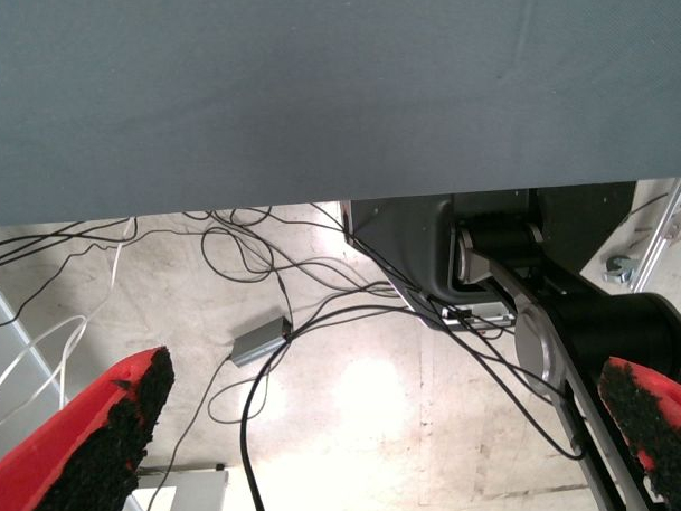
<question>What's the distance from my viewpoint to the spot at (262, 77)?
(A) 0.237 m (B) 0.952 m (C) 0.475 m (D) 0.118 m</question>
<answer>A</answer>
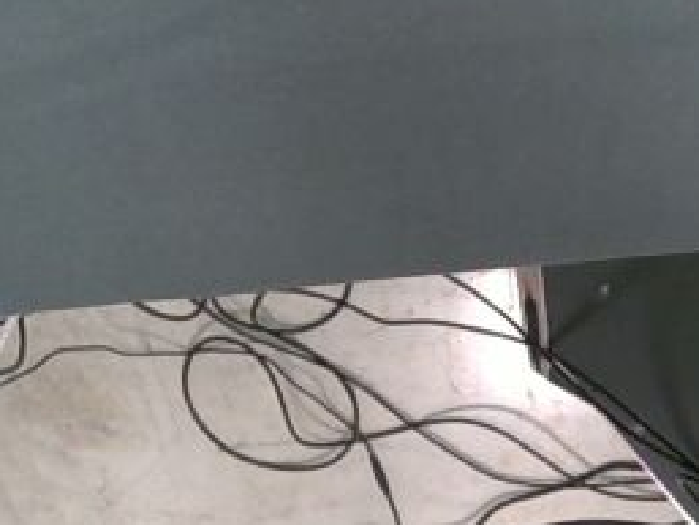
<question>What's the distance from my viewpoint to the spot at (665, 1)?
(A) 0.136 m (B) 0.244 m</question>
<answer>B</answer>
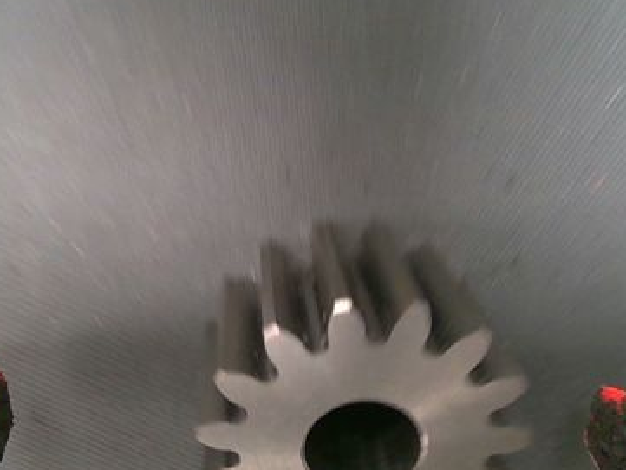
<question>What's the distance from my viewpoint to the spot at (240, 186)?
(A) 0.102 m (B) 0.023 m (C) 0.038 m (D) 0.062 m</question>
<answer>A</answer>
